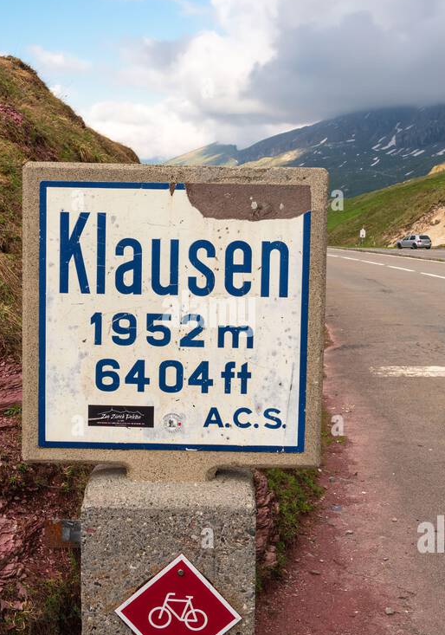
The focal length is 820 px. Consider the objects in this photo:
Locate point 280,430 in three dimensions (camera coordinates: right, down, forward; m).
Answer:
(0.20, 0.39, 2.78)

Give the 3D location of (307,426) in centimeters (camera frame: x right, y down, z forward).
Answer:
(29, 37, 277)

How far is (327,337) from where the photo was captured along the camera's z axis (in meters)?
14.1

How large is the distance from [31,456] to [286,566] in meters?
3.37

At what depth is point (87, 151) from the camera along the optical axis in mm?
13043

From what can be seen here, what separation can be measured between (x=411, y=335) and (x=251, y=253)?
11863 mm

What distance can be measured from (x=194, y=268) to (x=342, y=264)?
31001 mm

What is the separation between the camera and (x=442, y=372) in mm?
11288

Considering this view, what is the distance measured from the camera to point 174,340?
8.99ft

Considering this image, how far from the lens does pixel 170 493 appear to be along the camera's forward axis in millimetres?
2685

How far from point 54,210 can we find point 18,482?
2382 millimetres

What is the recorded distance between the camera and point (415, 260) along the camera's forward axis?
35.1 metres

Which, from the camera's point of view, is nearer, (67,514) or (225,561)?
(225,561)

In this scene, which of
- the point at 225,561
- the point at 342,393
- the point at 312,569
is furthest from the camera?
the point at 342,393

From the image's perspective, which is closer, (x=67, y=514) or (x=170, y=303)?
(x=170, y=303)

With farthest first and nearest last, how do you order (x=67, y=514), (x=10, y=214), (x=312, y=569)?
1. (x=10, y=214)
2. (x=312, y=569)
3. (x=67, y=514)

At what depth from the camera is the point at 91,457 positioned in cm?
276

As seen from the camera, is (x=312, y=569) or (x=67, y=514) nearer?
(x=67, y=514)

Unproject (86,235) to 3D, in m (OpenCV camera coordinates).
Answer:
(-0.45, -0.27, 2.71)

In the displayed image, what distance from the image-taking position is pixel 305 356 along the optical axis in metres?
2.76

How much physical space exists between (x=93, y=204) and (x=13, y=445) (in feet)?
8.19

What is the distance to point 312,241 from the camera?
2709 mm

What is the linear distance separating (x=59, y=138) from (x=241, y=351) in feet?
33.5
